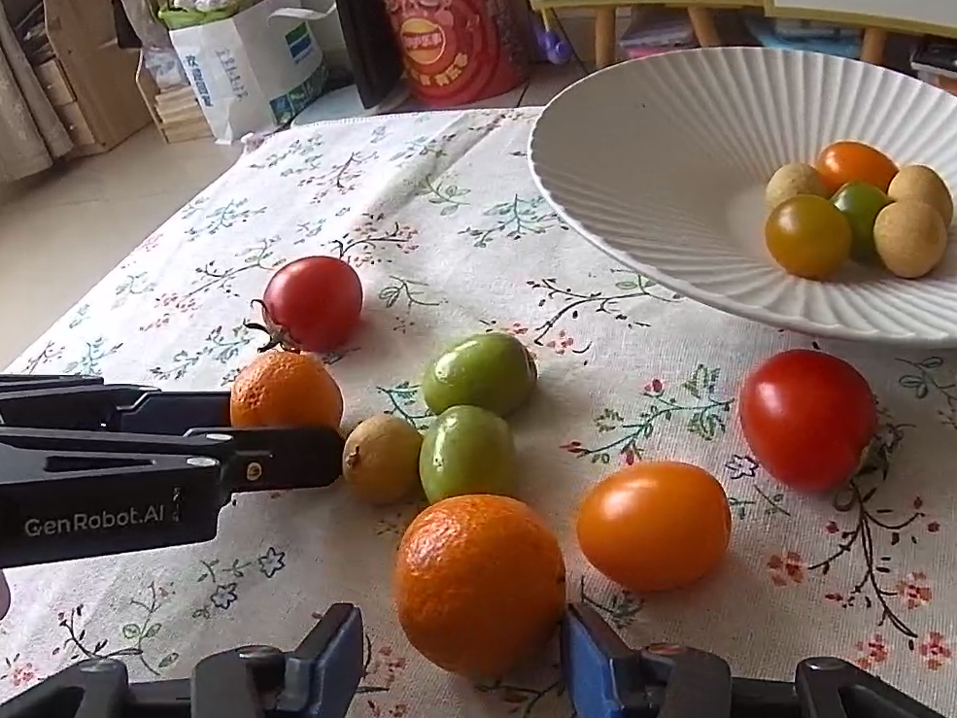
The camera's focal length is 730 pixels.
For a robot that picked up the small red tomato @ (805, 411), which way would it carry it to reach the orange tomato @ (655, 526), left or right in the frame? Left.
Is the width of the orange tomato @ (655, 526) smaller than 2 inches? Yes.
If the robot picked up the white plate @ (660, 156) and carried it to the small red tomato @ (805, 411), would that object end up farther from the camera or closer to it than where it started? Closer.
Which is it in the photo: is the small red tomato @ (805, 411) up or down from the white plate @ (660, 156)? Down.
Hey, the place where the white plate @ (660, 156) is: how would the orange tomato @ (655, 526) have to move to get there, in the camera's left/right, up/down and forward/back? Right 1.4 inches, up 5.2 inches, forward 4.1 inches.
quick one: does the yellow-green fruit @ (385, 446) move right or left to get to the small red tomato @ (805, 411)? Right.
quick one: in the image, would the white plate @ (660, 156) go down or up to get to the yellow-green fruit @ (385, 446)? Down.
